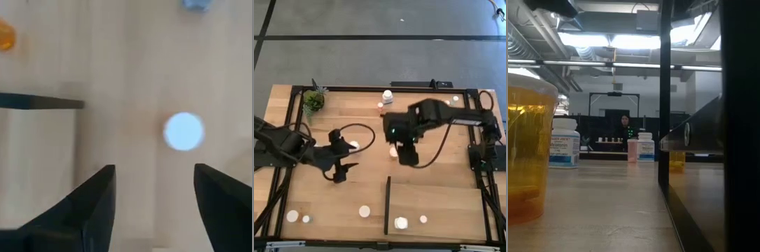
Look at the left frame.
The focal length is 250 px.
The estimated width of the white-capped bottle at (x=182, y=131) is 4.8 cm.
